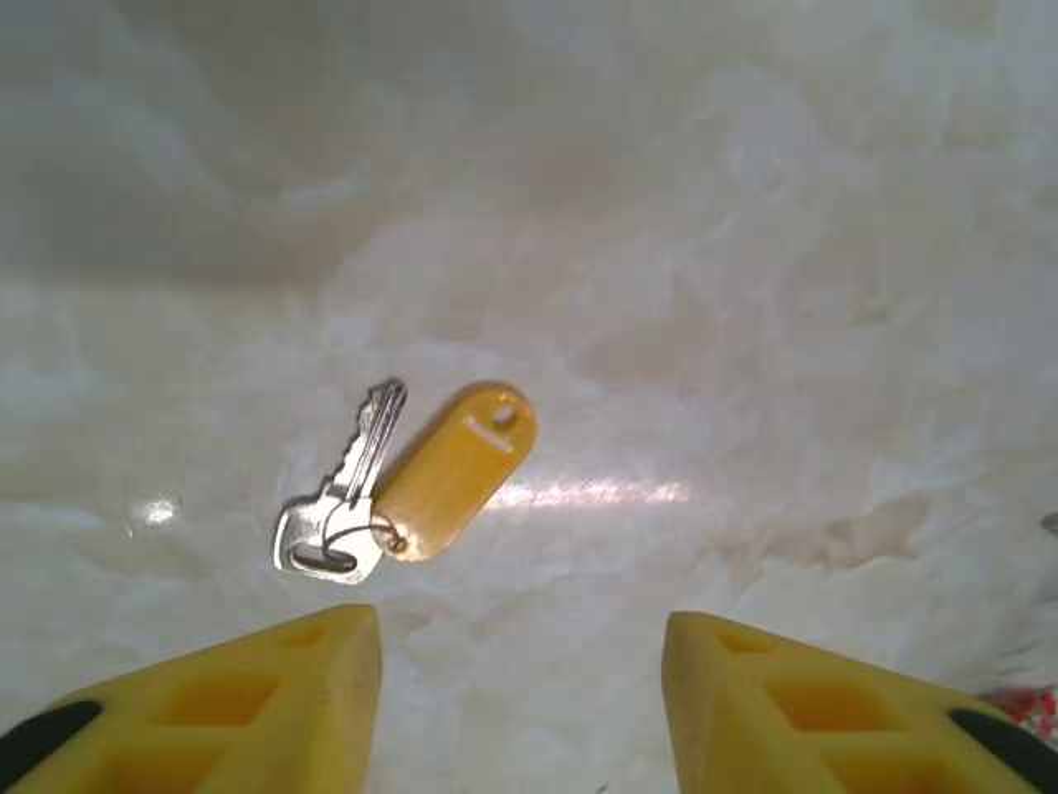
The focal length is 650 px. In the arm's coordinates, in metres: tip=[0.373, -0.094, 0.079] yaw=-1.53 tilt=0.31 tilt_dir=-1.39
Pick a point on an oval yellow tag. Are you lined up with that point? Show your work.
Oval yellow tag: at (458, 472)
Spot straight below the gripper: (441, 449)
Gap right in the picture ≈ 0.004 m
Gap up in the picture ≈ -0.007 m
Picture right, in the arm's axes = (cos(yaw), sin(yaw)) = (cos(-1.53), sin(-1.53)) = (0.041, -0.999)
Picture up, in the arm's axes = (-sin(yaw), cos(yaw)) = (0.999, 0.041)
Move = gap right × picture right + gap up × picture up = 0.004 × (0.041, -0.999) + (-0.007) × (0.999, 0.041) = (-0.007, -0.004) m
Target = tip + move = (0.373, -0.094) + (-0.007, -0.004) = (0.366, -0.098) m
Distance to move = √((-0.007)² + (-0.004)²) = 0.008 m
Lined up (within 0.02 m)? 0.008 < 0.02, so yes
